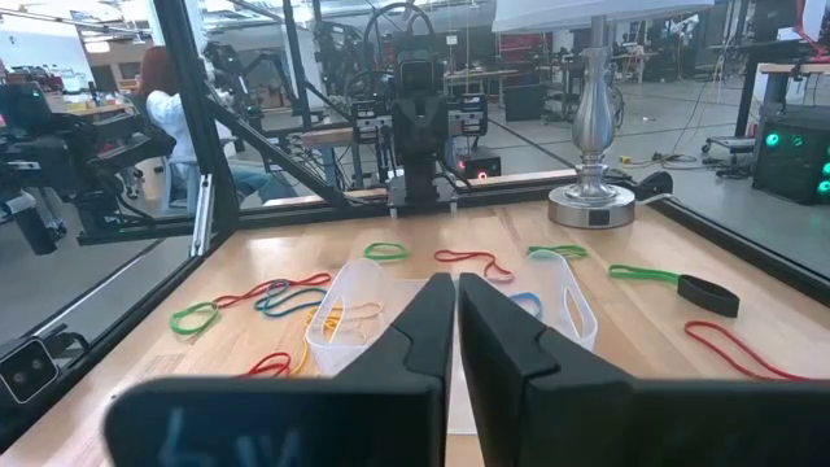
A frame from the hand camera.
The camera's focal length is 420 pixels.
**Question:** How far do the arm's fingertips sit from the small black clip-like block at (x=698, y=291)?
A. 872 mm B. 86 mm C. 187 mm D. 404 mm
**Answer:** D. 404 mm

